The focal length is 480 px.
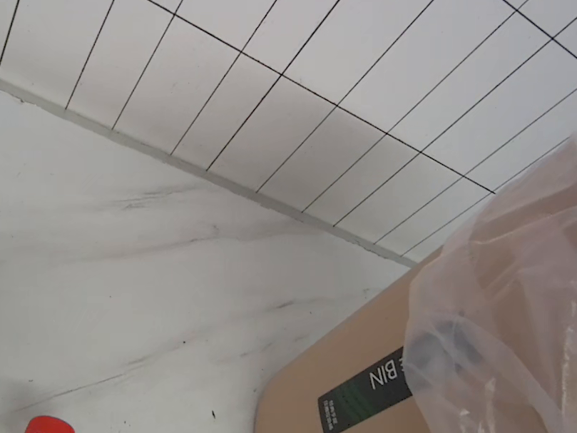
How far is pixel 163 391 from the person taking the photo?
1.198 ft

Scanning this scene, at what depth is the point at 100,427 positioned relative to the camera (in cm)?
31.2

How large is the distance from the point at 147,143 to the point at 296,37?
0.194m

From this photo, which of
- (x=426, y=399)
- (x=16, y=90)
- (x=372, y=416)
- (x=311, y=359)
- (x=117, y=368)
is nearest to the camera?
(x=426, y=399)

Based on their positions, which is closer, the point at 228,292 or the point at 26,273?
the point at 26,273

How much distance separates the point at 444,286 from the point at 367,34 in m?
0.300

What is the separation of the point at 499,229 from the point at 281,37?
0.288 meters

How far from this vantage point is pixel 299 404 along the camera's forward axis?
372 mm

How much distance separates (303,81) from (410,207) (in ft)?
0.868

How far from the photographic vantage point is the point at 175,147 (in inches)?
21.80

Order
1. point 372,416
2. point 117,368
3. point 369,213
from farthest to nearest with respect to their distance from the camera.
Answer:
point 369,213 > point 117,368 > point 372,416

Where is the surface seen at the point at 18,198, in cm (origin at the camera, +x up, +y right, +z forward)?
(1.4, -22.5, 36.1)

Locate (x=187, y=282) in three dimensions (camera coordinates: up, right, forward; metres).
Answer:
(-0.059, -0.096, 0.448)

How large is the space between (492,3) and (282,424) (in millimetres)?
406

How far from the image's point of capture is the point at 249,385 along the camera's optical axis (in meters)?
0.433

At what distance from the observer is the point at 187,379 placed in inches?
15.31

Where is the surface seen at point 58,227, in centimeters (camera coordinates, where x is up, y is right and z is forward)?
(-0.9, -19.5, 37.5)

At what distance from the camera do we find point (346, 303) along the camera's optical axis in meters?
0.611

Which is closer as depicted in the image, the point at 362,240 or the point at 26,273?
the point at 26,273

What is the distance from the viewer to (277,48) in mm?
498

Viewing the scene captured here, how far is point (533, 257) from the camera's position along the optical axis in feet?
0.858

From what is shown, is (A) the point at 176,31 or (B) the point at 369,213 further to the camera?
(B) the point at 369,213

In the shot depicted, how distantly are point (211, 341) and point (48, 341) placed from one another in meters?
0.153
